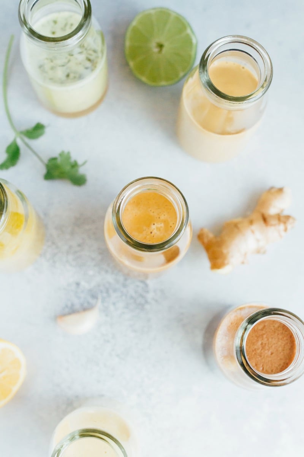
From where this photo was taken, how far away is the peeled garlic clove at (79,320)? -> Approximately 17.6 inches.
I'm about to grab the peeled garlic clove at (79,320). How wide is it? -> Approximately 0.6 inches.
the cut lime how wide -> Approximately 2.0 inches.
